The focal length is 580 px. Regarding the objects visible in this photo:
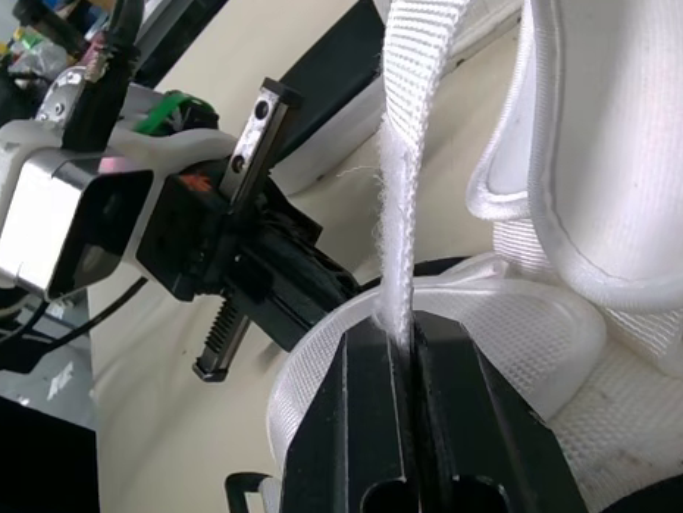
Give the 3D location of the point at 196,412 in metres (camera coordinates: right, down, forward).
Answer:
(-0.071, 0.076, 0.275)

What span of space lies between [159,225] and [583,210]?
14.4 cm

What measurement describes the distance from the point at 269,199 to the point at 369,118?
0.100 m

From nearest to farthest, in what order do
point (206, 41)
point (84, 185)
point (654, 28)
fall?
point (654, 28), point (84, 185), point (206, 41)

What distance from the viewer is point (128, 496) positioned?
0.275 metres

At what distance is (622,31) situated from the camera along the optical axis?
9.3 centimetres

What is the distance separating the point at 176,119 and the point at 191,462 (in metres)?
0.150

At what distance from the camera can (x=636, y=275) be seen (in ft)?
0.317

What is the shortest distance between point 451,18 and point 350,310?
75 millimetres

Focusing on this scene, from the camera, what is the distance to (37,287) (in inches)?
6.50

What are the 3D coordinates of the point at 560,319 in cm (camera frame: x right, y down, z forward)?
(3.8, 1.1, 9.7)

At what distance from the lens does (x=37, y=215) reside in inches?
6.30

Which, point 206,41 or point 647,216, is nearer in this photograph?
point 647,216

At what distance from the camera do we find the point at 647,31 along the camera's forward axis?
91 millimetres

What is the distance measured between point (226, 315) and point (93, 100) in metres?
0.093

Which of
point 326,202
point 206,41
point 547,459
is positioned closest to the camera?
point 547,459

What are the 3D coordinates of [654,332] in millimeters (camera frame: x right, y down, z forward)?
(56, 14, 99)

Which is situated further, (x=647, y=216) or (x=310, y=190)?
(x=310, y=190)

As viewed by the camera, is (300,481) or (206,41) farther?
(206,41)

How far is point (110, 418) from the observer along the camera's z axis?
0.328 meters

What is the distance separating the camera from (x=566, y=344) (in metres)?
0.094

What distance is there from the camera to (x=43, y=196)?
15.8 centimetres

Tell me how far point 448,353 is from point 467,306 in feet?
0.102
